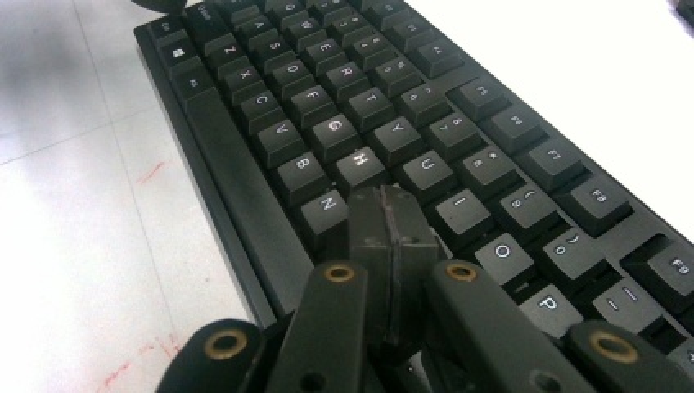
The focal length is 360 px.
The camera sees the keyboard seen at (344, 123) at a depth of 13.7 centimetres.
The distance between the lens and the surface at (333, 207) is 12.0 centimetres.
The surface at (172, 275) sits 13.0 centimetres from the camera.
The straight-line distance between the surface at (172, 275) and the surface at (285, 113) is 7.7 centimetres.
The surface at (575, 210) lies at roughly 11.6 centimetres from the camera.
